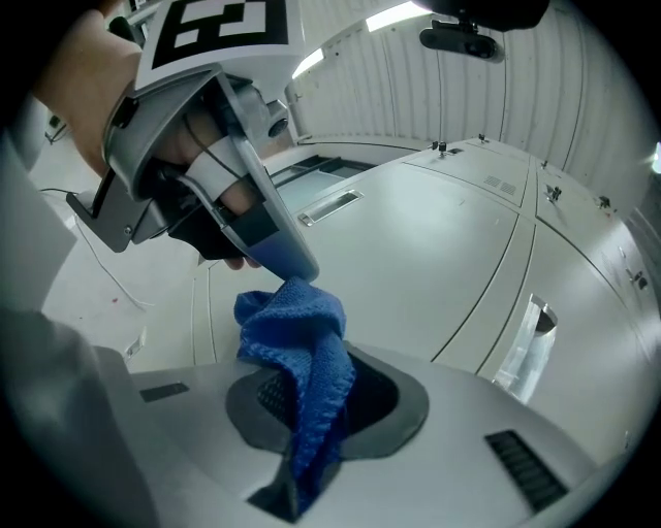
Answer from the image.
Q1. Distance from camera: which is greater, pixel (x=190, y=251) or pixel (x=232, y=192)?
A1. pixel (x=190, y=251)

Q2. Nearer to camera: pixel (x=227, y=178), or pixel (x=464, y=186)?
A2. pixel (x=227, y=178)

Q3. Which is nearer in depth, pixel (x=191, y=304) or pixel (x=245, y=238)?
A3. pixel (x=245, y=238)

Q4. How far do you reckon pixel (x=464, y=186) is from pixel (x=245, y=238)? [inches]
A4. 13.0 inches

